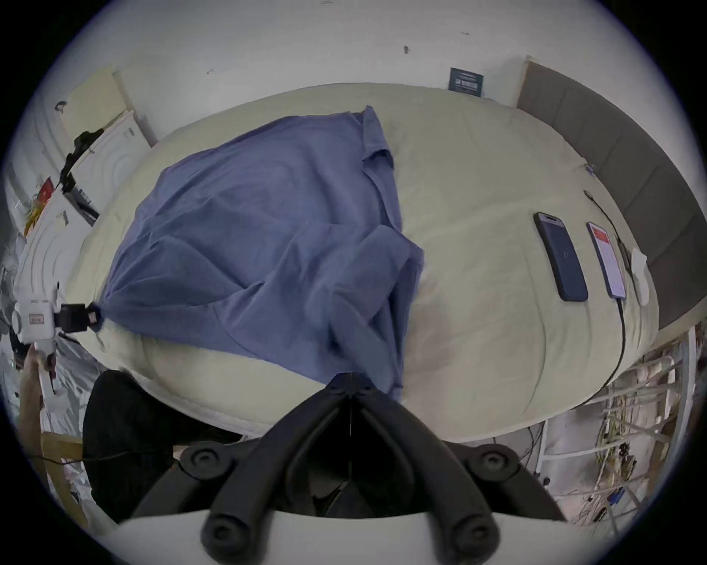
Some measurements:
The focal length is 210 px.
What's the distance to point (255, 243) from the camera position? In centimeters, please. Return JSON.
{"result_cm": 23.6}
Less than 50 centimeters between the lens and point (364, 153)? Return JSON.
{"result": true}
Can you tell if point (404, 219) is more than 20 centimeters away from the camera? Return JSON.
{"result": true}
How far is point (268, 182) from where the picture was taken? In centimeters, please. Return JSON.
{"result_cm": 29.1}
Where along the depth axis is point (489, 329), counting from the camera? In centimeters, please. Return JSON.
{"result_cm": 17.8}
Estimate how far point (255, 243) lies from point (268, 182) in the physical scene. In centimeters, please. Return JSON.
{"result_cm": 12.5}
